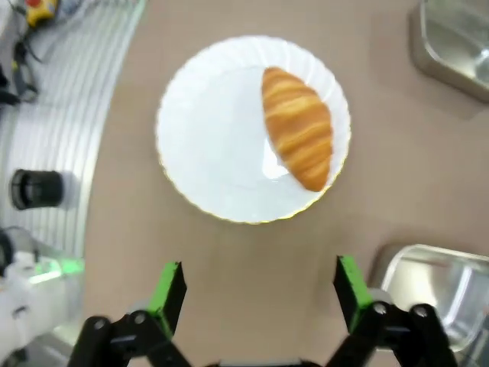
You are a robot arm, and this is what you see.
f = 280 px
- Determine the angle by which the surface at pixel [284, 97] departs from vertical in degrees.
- About 63 deg.
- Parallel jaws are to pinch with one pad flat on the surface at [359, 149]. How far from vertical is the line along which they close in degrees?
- About 0 deg.
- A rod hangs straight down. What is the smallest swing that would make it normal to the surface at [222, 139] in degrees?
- About 2 deg.
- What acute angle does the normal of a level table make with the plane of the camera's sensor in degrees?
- About 84 deg.
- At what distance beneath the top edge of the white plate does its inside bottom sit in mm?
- About 12 millimeters.
